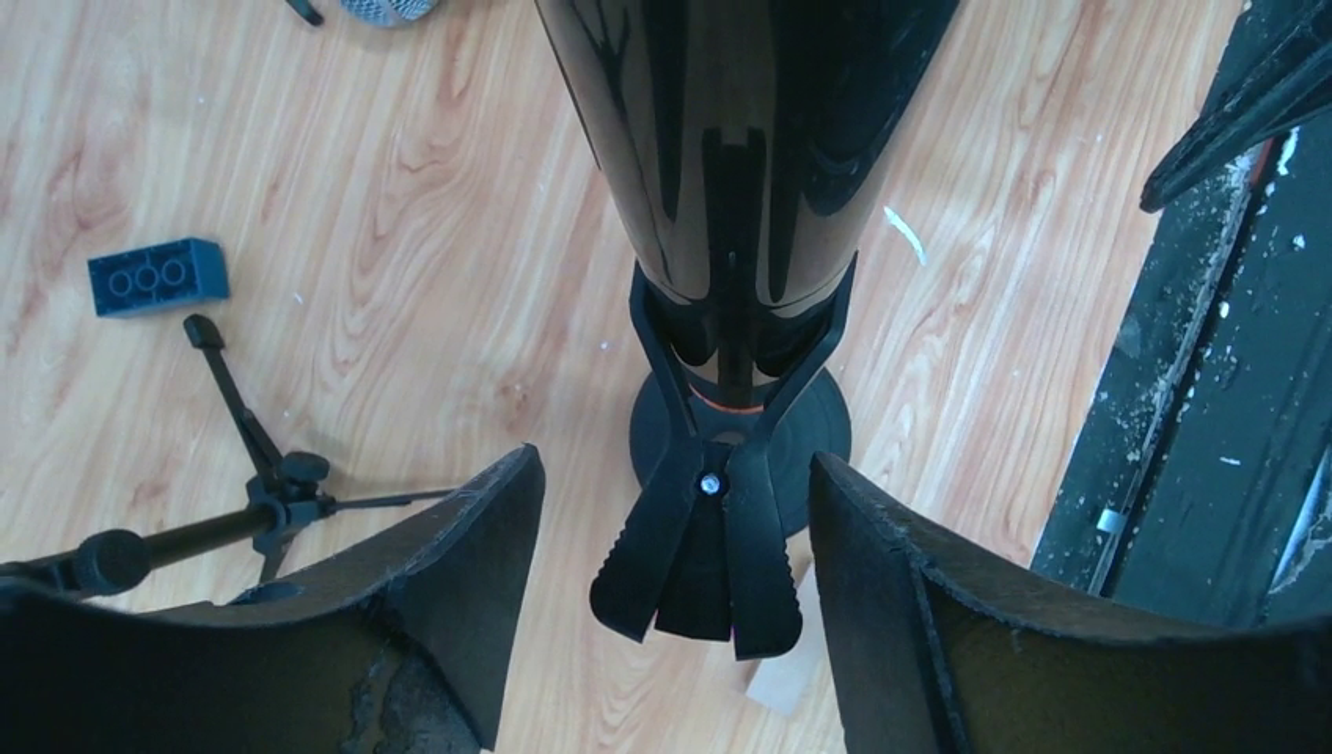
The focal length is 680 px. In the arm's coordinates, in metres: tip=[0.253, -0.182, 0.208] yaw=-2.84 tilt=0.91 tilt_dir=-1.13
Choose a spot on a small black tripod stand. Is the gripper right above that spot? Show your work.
Small black tripod stand: pixel (118, 556)
Going straight down, the gripper lands at: (671, 462)
Offset right in the image ≈ -0.196 m
Offset up in the image ≈ -0.043 m
Image right, in the arm's axes = (cos(yaw), sin(yaw)) = (cos(-2.84), sin(-2.84)) = (-0.955, -0.297)
Image up, in the arm's axes = (-sin(yaw), cos(yaw)) = (0.297, -0.955)
Move = offset right × image right + offset up × image up = -0.196 × (-0.955, -0.297) + (-0.043) × (0.297, -0.955) = (0.174, 0.099) m
Goal = tip + move = (0.253, -0.182) + (0.174, 0.099) = (0.427, -0.083) m
Distance to move = √(0.174² + 0.099²) = 0.200 m
Lined up (within 0.02 m)? 0.200 ≥ 0.02, so no
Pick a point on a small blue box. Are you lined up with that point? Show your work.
Small blue box: pixel (164, 275)
Going straight down, the gripper lands at: (671, 462)
Offset right in the image ≈ -0.303 m
Offset up in the image ≈ 0.071 m
Image right, in the arm's axes = (cos(yaw), sin(yaw)) = (cos(-2.84), sin(-2.84)) = (-0.955, -0.297)
Image up, in the arm's axes = (-sin(yaw), cos(yaw)) = (0.297, -0.955)
Move = offset right × image right + offset up × image up = -0.303 × (-0.955, -0.297) + 0.071 × (0.297, -0.955) = (0.310, 0.022) m
Goal = tip + move = (0.253, -0.182) + (0.310, 0.022) = (0.563, -0.160) m
Distance to move = √(0.310² + 0.022²) = 0.311 m
Lined up (within 0.02 m)? 0.311 ≥ 0.02, so no
